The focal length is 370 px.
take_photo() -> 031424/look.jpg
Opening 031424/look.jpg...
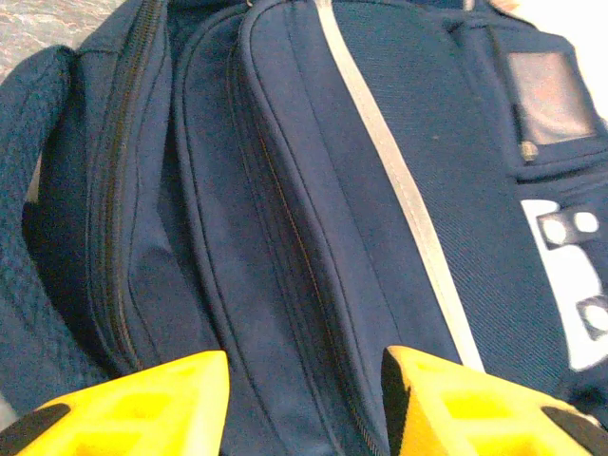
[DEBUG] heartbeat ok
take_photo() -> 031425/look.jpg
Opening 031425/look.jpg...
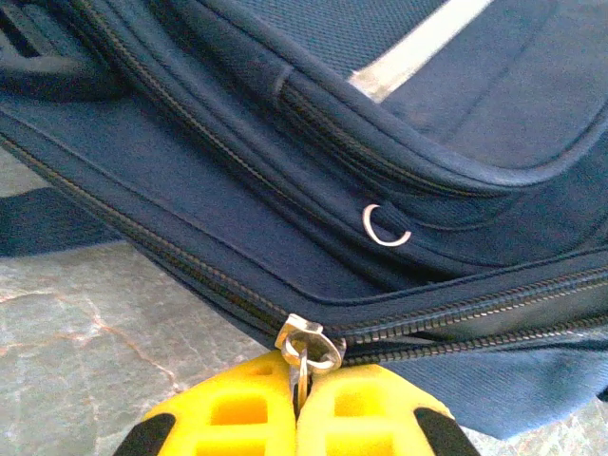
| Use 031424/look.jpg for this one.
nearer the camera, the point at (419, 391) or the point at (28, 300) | The point at (419, 391). |
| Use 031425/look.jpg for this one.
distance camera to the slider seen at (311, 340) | 8 centimeters. |
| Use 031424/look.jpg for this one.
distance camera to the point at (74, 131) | 12 centimeters. |
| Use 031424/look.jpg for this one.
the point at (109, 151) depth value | 11 centimeters. |
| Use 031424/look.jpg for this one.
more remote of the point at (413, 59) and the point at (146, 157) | The point at (413, 59). |
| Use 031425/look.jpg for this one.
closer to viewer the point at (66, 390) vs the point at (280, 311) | The point at (280, 311). |
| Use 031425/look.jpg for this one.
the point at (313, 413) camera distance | 6 centimeters. |
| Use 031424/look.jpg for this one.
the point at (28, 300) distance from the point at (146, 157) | 5 centimeters. |
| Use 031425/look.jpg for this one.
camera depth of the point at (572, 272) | 9 centimeters. |
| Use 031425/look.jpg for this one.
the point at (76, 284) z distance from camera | 14 centimeters. |
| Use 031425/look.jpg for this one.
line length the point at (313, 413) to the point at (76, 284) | 12 centimeters. |
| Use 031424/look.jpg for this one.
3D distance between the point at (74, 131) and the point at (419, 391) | 12 centimeters. |
